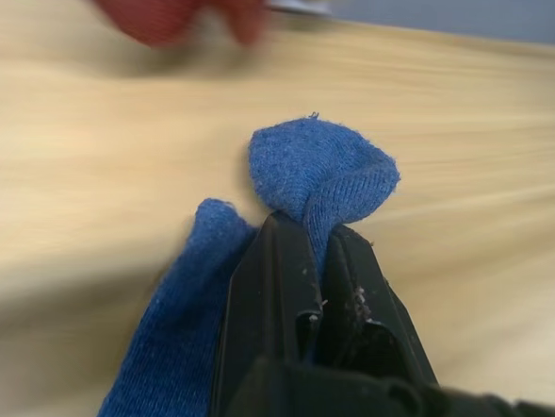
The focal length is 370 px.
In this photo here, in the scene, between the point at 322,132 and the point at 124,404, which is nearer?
the point at 124,404

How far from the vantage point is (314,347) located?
0.067 m

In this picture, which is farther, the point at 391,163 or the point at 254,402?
the point at 391,163

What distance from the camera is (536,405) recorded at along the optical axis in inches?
2.22

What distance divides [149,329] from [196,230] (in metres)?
0.025

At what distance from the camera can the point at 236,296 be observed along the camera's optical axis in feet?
0.229

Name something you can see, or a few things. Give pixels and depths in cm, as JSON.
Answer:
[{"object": "blue sock", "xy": [323, 167], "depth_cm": 10.3}]

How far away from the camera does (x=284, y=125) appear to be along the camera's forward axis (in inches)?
4.55

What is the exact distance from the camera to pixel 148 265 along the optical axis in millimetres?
97

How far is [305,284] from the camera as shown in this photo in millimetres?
67

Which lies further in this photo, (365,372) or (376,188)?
(376,188)

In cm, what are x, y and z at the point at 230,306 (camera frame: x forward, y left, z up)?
(6.9, 0.9, -1.8)

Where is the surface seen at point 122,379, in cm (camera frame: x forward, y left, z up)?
(7.4, 3.1, -3.4)

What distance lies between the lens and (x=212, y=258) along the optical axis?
0.088 meters

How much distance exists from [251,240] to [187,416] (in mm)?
41

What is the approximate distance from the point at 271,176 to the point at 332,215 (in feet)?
0.072

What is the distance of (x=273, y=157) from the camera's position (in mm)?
105
